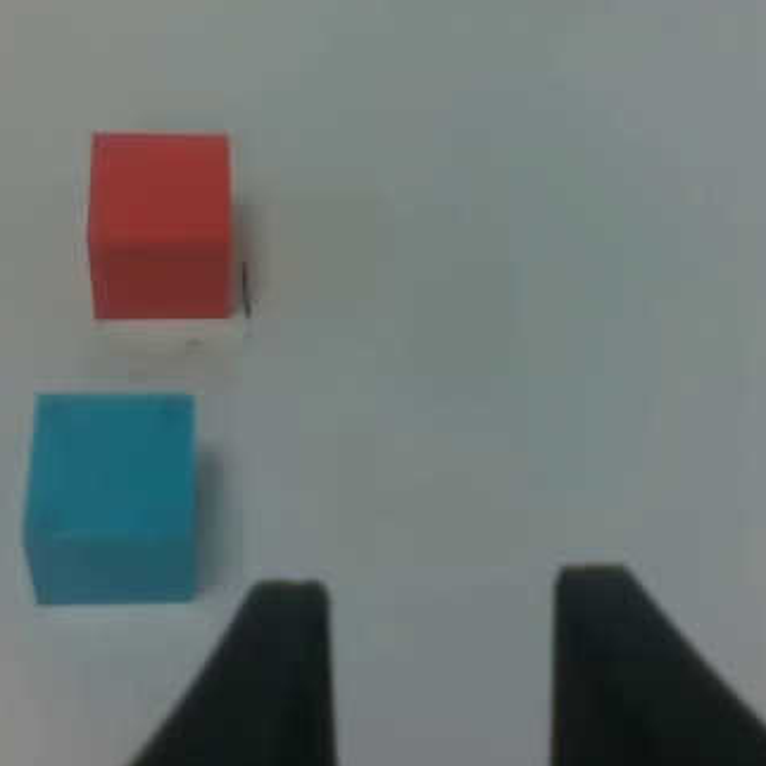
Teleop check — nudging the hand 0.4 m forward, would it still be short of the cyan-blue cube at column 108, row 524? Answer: No
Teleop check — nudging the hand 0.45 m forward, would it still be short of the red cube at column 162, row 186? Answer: No
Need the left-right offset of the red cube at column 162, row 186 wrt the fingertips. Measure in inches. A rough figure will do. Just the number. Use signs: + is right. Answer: -2
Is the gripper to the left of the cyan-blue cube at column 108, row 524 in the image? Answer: No
